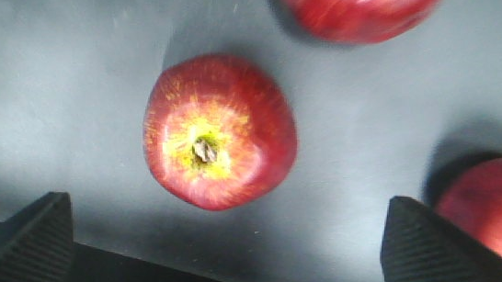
Lining my fingers up with the red apple at (484, 202) takes a sideways move of 11.7 cm right.
The forward offset of the red apple at (484, 202) from the gripper's fingertips along the approach axis is 8.0 cm.
